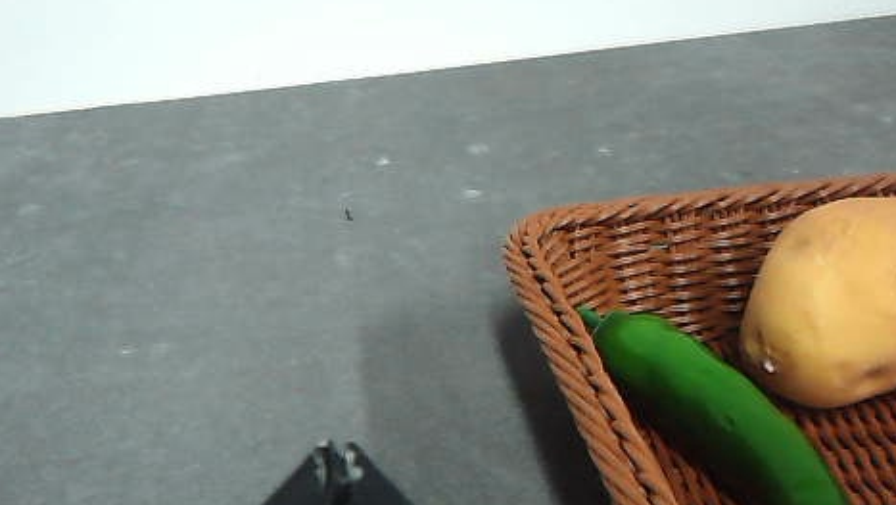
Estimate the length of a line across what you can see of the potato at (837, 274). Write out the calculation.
True span ≈ 7.4 cm
Edge pixels: (837, 200), (837, 406)
Span in pixels = 406 - 200 = 206 px
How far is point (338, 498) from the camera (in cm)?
11.1
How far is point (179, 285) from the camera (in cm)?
46.5
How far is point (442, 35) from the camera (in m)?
0.743
